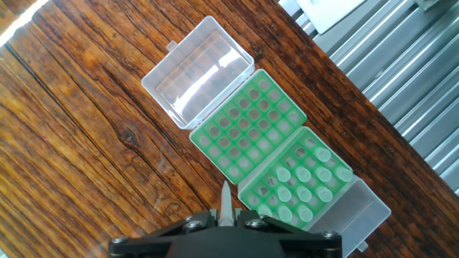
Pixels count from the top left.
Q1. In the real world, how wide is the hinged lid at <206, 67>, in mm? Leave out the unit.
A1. 127

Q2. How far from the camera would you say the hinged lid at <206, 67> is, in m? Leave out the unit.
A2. 0.504

